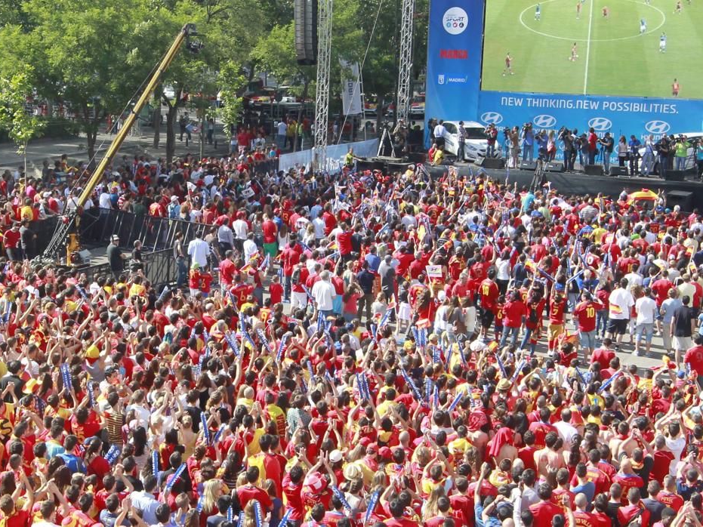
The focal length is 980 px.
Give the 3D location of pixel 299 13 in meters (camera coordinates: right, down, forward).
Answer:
(-1.41, -6.77, 26.52)

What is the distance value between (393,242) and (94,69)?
12484mm

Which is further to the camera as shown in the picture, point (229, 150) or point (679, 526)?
point (229, 150)

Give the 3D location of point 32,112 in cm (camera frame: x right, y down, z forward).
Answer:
(-1022, -482, 3137)

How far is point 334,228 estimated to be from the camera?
1948 cm

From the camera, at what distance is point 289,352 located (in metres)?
11.5

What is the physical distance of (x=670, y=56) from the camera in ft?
97.6

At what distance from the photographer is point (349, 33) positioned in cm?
3703

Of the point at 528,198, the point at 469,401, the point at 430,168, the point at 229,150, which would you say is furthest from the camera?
the point at 229,150

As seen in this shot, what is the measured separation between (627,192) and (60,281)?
57.8 ft

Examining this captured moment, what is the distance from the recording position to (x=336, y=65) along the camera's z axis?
37282 mm

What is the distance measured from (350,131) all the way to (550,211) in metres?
19.7

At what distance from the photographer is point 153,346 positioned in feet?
37.6

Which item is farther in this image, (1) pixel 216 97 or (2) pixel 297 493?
(1) pixel 216 97

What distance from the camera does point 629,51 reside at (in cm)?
3015

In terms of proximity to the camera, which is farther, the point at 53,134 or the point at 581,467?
the point at 53,134

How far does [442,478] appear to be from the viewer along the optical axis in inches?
315

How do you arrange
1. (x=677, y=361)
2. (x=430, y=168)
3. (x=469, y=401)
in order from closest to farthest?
(x=469, y=401), (x=677, y=361), (x=430, y=168)

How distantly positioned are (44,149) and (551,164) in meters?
20.0

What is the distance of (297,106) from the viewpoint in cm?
4182

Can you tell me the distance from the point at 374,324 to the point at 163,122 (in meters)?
33.8

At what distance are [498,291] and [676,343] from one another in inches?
115

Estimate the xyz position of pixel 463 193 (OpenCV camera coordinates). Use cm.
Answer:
(268, -168, 2353)
